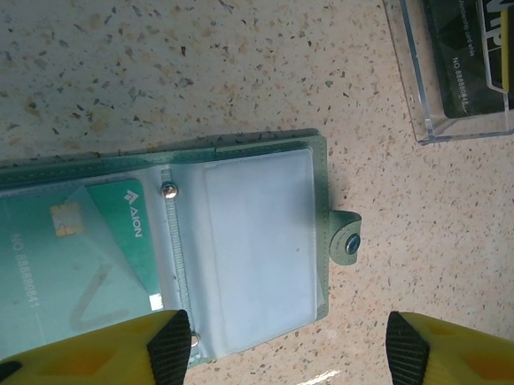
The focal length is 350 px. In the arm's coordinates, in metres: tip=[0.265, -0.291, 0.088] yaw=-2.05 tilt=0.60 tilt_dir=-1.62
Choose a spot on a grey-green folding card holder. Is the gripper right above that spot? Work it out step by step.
Grey-green folding card holder: pixel (223, 234)
Where the gripper would land: (208, 251)
Gap right in the picture ≈ 0.007 m
Gap up in the picture ≈ 0.007 m
Picture right, in the arm's axes = (cos(yaw), sin(yaw)) = (cos(-2.05), sin(-2.05)) = (-0.461, -0.887)
Picture up, in the arm's axes = (-sin(yaw), cos(yaw)) = (0.887, -0.461)
Move = gap right * picture right + gap up * picture up = 0.007 * (-0.461, -0.887) + 0.007 * (0.887, -0.461) = (0.003, -0.009) m
Target = tip + move = (0.265, -0.291) + (0.003, -0.009) = (0.268, -0.300) m
Distance to move = sqrt(0.003^2 + (-0.009)^2) = 0.009 m
Lined up (within 0.02 m)? 0.009 < 0.02, so yes
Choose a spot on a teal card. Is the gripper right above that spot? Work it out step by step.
Teal card: pixel (80, 273)
Where the gripper would land: (208, 251)
Gap right in the picture ≈ -0.048 m
Gap up in the picture ≈ 0.002 m
Picture right, in the arm's axes = (cos(yaw), sin(yaw)) = (cos(-2.05), sin(-2.05)) = (-0.461, -0.887)
Picture up, in the arm's axes = (-sin(yaw), cos(yaw)) = (0.887, -0.461)
Move = gap right * picture right + gap up * picture up = -0.048 * (-0.461, -0.887) + 0.002 * (0.887, -0.461) = (0.024, 0.042) m
Target = tip + move = (0.265, -0.291) + (0.024, 0.042) = (0.289, -0.249) m
Distance to move = sqrt(0.024^2 + 0.042^2) = 0.048 m
Lined up (within 0.02 m)? 0.048 >= 0.02, so no
